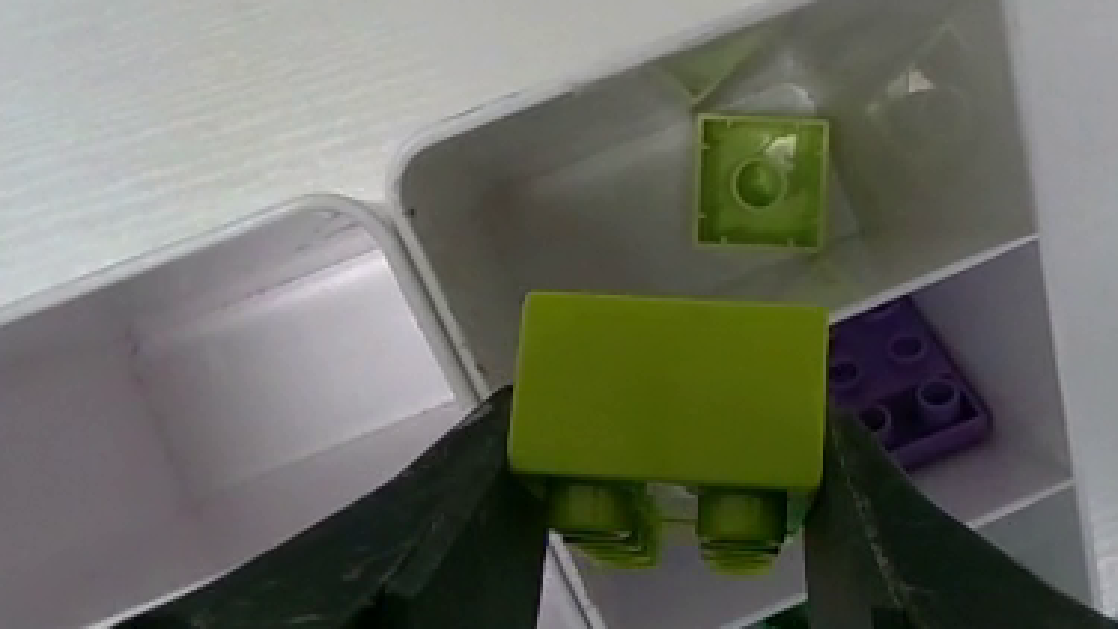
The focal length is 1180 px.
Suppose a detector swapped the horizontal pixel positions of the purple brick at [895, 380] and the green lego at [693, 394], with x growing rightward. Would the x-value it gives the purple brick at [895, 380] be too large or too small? too small
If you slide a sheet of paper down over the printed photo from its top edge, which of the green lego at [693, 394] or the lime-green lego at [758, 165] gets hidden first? the lime-green lego
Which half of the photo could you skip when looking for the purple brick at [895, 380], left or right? left
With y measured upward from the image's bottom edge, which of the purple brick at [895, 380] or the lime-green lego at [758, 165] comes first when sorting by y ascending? the purple brick
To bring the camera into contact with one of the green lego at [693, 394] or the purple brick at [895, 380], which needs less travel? the green lego
